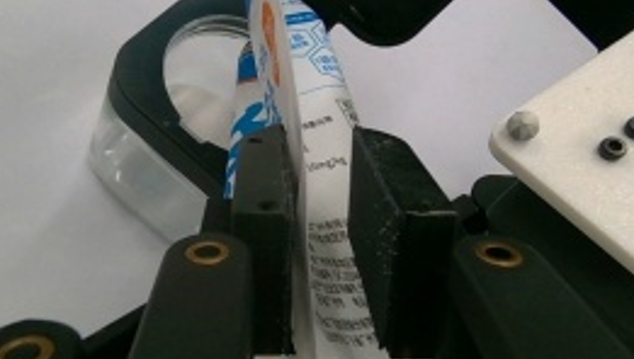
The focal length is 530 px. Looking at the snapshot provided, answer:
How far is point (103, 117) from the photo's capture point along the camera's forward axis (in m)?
0.189

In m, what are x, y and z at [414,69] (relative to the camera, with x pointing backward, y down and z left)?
(-0.357, -0.074, -0.064)

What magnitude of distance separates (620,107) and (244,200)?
0.108 metres

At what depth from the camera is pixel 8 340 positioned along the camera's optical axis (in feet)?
0.190

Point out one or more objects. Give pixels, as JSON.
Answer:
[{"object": "black-lidded clear box", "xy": [159, 134]}]

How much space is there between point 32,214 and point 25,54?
7.8cm

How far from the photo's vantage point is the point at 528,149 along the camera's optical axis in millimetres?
138

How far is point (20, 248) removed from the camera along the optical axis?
204mm

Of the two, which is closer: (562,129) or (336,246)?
(336,246)

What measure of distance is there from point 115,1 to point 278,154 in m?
0.214

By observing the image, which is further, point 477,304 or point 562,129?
point 562,129

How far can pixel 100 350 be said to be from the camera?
6.6 centimetres

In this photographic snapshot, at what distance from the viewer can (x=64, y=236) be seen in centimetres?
21.4

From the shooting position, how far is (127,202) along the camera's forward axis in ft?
0.728

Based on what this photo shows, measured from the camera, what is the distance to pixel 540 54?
434mm

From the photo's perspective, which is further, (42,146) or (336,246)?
(42,146)

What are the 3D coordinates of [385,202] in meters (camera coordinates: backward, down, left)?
(-0.084, 0.004, -0.010)

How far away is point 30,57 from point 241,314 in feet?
0.738
